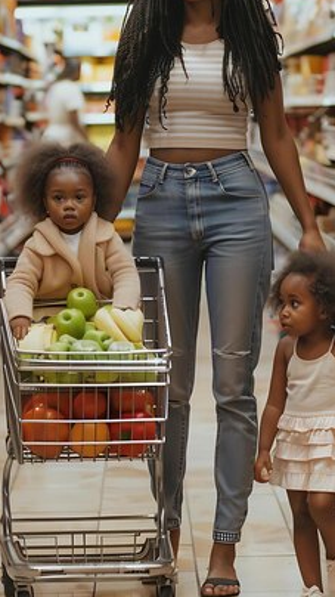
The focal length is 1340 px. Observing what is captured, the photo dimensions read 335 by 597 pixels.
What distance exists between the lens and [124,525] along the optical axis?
4.10 metres

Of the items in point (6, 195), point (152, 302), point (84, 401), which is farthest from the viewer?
point (6, 195)

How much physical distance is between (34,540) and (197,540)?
1.55 feet

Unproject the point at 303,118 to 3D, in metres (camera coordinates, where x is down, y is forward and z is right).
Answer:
(-1.20, 8.93, 0.91)

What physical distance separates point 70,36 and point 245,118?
9293mm

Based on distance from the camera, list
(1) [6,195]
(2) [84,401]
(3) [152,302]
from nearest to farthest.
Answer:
1. (2) [84,401]
2. (3) [152,302]
3. (1) [6,195]

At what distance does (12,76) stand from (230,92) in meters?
6.10

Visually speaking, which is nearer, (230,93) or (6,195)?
(230,93)

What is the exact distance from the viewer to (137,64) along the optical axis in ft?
11.0

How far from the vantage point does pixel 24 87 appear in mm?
10694

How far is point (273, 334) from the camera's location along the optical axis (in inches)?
295

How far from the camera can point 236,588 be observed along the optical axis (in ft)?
11.3

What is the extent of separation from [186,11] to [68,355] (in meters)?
0.97

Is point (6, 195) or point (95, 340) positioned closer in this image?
point (95, 340)

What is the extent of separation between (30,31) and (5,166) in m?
4.95

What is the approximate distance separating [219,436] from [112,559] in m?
0.41

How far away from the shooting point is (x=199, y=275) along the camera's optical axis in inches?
136

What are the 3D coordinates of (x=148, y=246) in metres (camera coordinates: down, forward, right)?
(-0.13, 3.43, -0.05)

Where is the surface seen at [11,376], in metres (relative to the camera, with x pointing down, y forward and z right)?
(0.18, 3.08, -0.36)

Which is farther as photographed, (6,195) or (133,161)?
(6,195)

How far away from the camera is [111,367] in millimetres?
2970

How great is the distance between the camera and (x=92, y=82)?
12491mm

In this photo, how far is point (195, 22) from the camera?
132 inches
